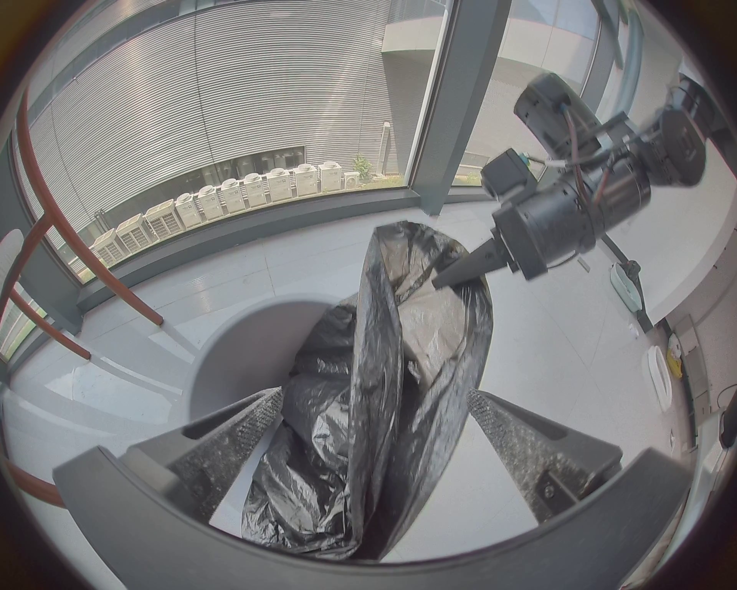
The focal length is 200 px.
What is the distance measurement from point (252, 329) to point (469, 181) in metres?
1.265

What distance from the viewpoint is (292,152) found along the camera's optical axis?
51.0cm

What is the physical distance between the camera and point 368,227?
68.8 centimetres

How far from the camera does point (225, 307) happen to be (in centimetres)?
43.6

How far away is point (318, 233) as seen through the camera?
63.6 centimetres

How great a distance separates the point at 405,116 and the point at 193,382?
88.6cm

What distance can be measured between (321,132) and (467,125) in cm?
47.9

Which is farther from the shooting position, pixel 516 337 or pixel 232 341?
pixel 516 337

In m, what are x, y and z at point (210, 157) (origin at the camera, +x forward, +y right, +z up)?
(0.390, -0.437, 0.385)

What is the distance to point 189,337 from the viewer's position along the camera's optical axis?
0.373 meters

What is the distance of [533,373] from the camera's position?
43.4 centimetres

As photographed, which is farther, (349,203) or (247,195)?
(349,203)

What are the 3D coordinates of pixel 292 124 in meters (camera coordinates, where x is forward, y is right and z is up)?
(0.441, -0.218, 0.493)

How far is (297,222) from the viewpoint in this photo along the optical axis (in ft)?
2.019

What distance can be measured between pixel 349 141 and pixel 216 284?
0.608 m

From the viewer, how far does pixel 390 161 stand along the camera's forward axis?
2.260 ft

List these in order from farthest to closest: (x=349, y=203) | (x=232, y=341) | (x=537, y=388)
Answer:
(x=349, y=203)
(x=537, y=388)
(x=232, y=341)

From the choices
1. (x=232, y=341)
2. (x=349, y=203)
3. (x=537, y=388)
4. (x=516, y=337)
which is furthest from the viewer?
(x=349, y=203)

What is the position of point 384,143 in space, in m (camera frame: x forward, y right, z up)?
(0.618, 0.061, 0.559)

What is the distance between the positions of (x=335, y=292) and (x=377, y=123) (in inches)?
23.19

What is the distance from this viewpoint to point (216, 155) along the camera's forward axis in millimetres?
397

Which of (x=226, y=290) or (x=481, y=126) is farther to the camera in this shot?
(x=481, y=126)

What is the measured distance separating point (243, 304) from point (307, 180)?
0.456 metres
